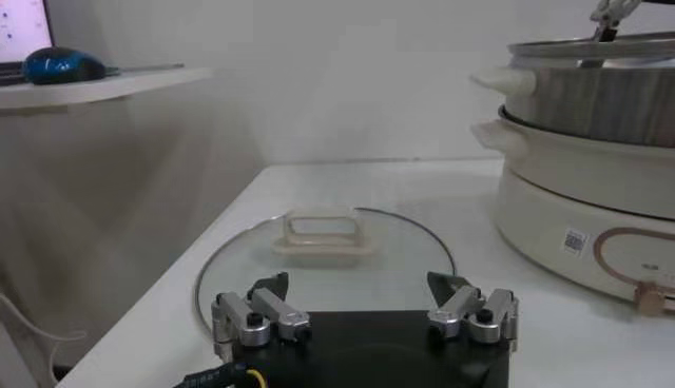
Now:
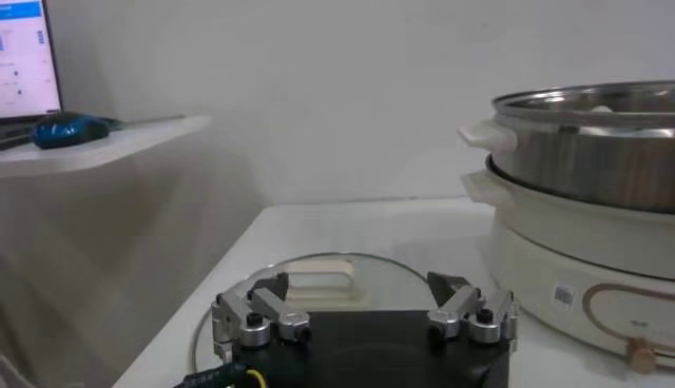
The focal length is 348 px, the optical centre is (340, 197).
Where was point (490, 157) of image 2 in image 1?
[504, 107]
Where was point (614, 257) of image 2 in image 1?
[630, 200]
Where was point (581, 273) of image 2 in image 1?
[594, 218]
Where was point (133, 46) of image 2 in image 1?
out of view
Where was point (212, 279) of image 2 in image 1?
[211, 234]
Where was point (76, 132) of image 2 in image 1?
[71, 68]
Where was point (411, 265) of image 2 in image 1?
[417, 219]
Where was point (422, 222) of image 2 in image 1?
[426, 182]
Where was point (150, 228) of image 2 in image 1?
[149, 185]
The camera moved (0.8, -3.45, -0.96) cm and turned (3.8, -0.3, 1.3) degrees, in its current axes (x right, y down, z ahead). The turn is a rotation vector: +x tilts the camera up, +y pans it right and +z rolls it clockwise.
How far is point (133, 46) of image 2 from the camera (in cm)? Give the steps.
Match in image 1: out of view, so can't triangulate
Depth ≈ 68.0 cm
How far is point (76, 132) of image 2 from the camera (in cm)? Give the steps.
Match in image 1: (71, 68)
Lens distortion: small
Without the rotation = (71, 68) rotated by (-3.8, 0.3, -1.3) degrees = (77, 100)
Parallax in y = 100 - 132 = -32 px
Pixels from centre = 100 - 197 = -97 px
Depth = (focal length · move down - pixels from centre · move ahead) / parallax = (348 · (-3.45) - (-97) · (-0.96)) / (-32) = (-1200.6 - 93.12) / (-32) = -1293.72 / (-32) = 40.4 cm
